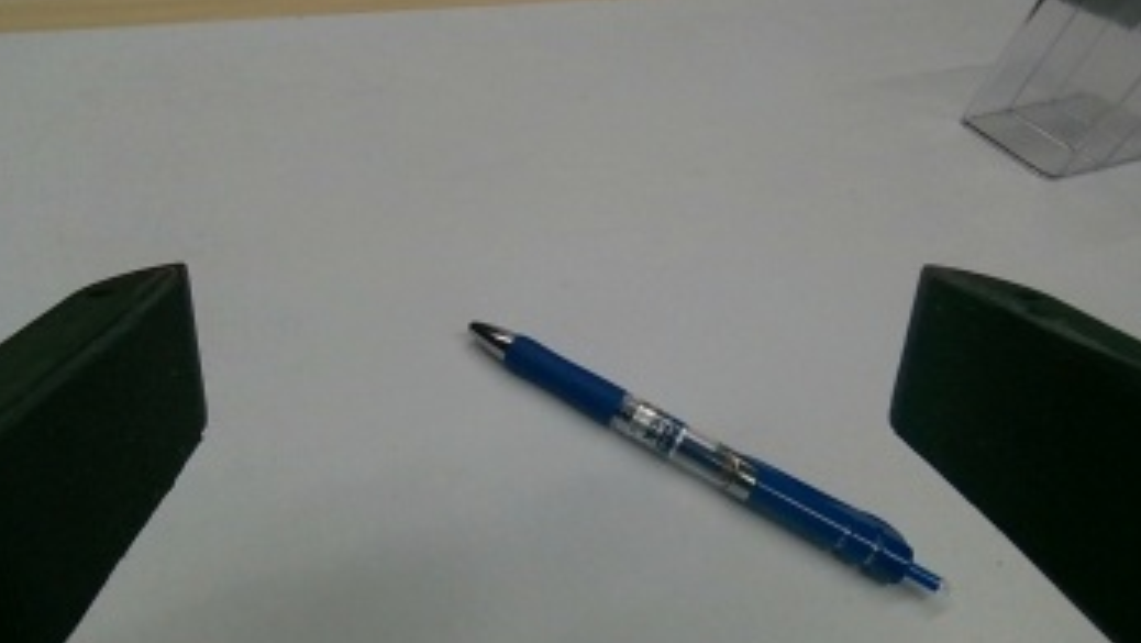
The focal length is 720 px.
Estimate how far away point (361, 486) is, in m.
0.196
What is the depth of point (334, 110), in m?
0.326
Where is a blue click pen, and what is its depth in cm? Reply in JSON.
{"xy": [694, 446], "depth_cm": 20.8}
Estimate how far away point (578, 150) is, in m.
0.327
